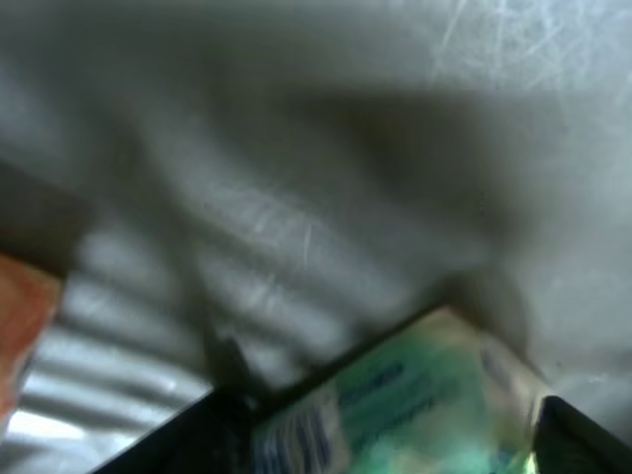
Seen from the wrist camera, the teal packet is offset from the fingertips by 0.4 cm to the right.
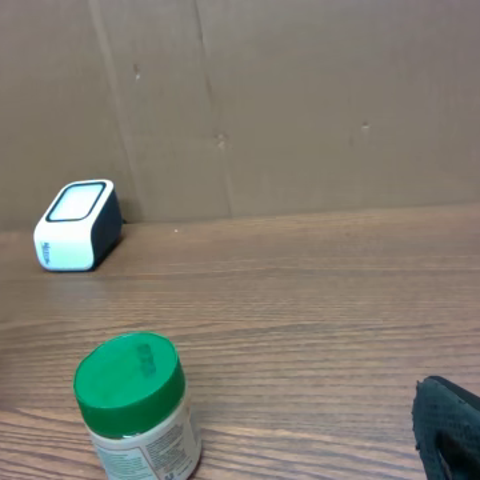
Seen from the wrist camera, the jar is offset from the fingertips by 4.6 cm to the left.
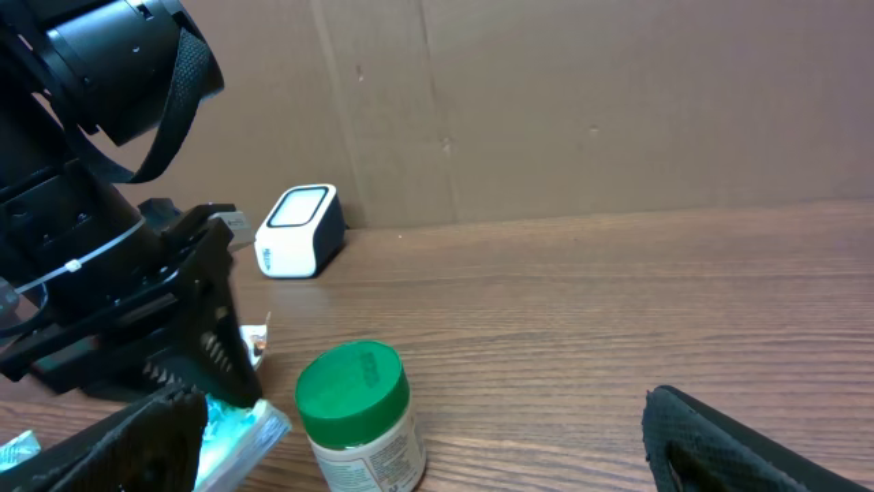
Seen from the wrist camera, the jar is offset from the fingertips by 4.5 cm to the left.
